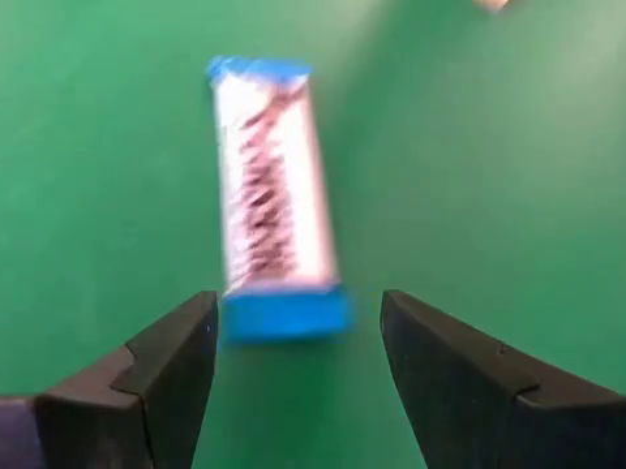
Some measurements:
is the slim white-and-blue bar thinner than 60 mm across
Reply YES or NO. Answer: YES.
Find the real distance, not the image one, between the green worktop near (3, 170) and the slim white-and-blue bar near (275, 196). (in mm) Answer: 80 mm.
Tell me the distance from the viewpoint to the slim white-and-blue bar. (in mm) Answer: 131 mm.
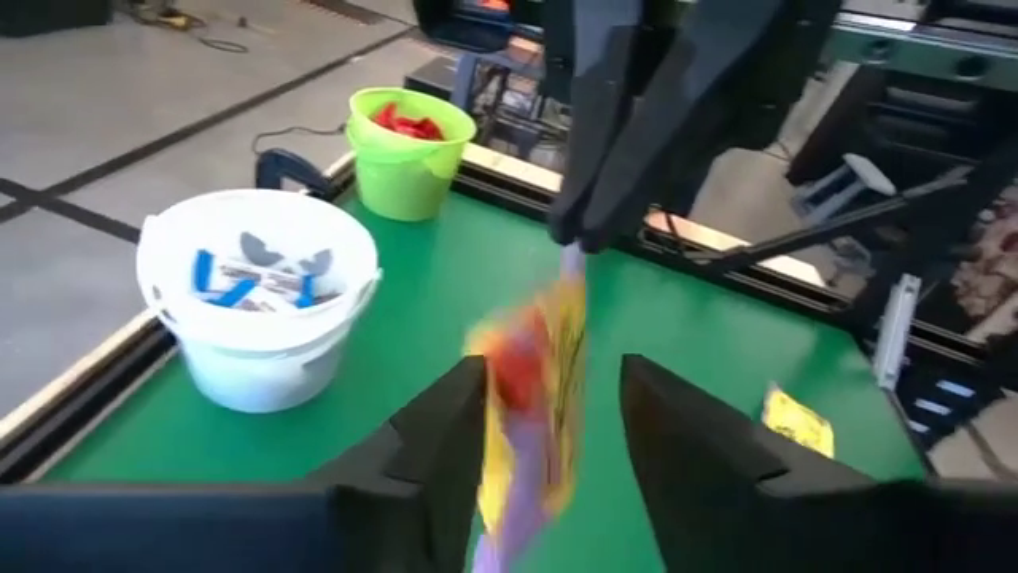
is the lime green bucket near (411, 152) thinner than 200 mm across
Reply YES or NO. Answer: YES.
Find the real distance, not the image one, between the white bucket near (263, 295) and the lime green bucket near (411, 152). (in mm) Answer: 246 mm.
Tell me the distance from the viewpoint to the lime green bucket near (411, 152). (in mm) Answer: 566 mm.
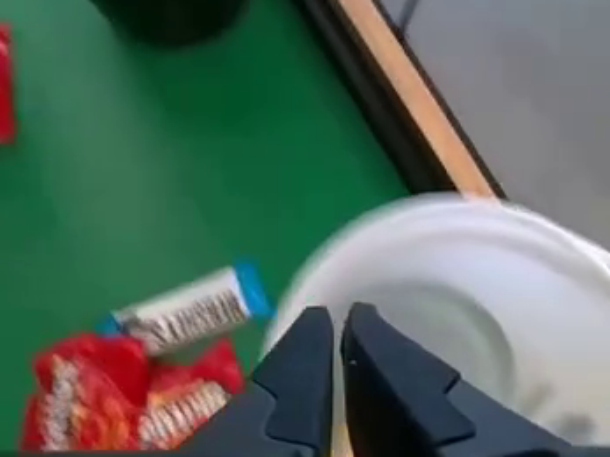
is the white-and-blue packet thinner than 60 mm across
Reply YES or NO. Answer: YES.
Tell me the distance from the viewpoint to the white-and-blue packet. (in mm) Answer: 325 mm.
